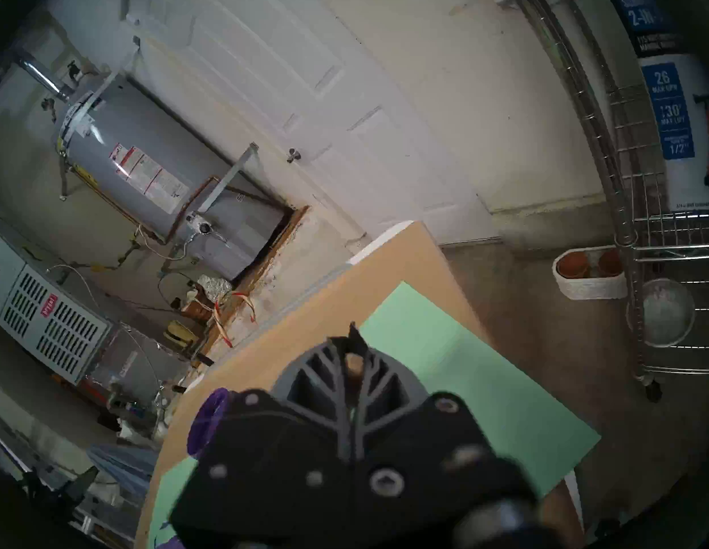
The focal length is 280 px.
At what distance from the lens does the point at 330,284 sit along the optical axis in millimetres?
410

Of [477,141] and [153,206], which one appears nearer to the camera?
[477,141]

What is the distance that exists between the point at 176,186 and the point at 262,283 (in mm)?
720

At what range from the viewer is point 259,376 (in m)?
0.387

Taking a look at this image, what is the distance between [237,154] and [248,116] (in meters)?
0.356

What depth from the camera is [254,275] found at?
1.580 metres

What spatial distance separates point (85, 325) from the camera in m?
1.058

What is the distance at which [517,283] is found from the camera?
1067mm

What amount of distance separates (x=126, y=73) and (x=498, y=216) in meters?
2.300

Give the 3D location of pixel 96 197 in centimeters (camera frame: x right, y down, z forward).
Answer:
(-177.1, -52.4, 158.2)

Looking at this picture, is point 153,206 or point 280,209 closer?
point 153,206

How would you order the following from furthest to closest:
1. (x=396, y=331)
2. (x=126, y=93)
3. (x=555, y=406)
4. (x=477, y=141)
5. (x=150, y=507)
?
(x=126, y=93)
(x=477, y=141)
(x=150, y=507)
(x=396, y=331)
(x=555, y=406)

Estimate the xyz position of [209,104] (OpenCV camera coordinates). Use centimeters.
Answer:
(-77.3, -90.9, 132.6)

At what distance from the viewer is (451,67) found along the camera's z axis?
2.247 ft

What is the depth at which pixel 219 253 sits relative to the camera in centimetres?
157.4

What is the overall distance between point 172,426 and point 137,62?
1.938 m

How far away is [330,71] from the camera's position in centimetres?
90.4

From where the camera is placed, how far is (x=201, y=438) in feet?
0.810

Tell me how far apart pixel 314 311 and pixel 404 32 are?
0.776 m

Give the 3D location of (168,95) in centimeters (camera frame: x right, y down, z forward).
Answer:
(-110.7, -106.7, 140.1)

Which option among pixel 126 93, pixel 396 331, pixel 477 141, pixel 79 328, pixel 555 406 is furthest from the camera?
pixel 126 93

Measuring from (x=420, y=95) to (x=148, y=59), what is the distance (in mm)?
1532
